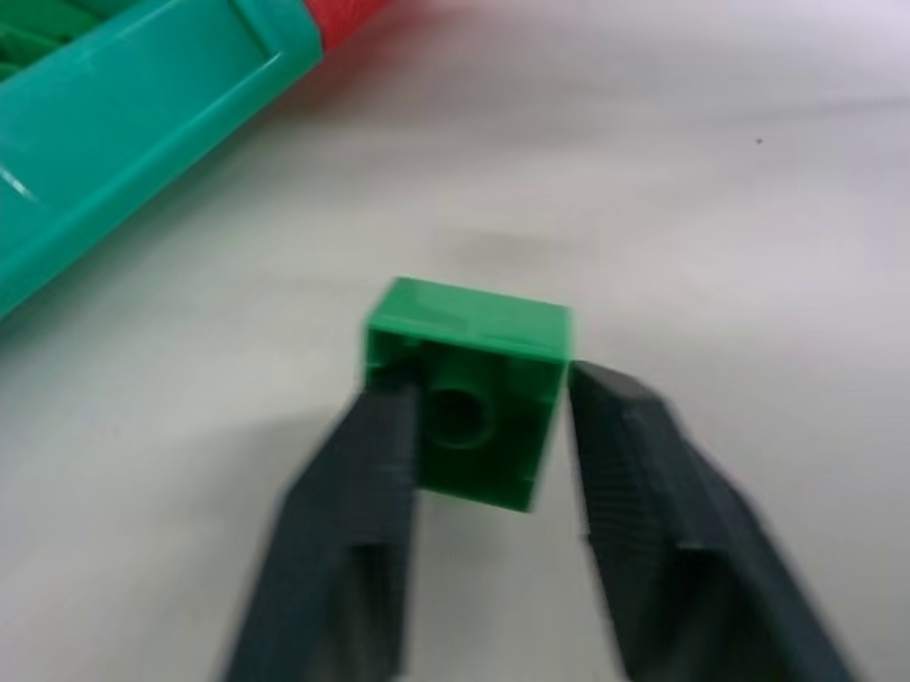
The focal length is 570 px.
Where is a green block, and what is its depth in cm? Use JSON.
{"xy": [491, 351], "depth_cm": 8.7}
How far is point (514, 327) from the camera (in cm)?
9.2
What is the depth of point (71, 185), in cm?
10.1
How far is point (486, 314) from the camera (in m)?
0.094
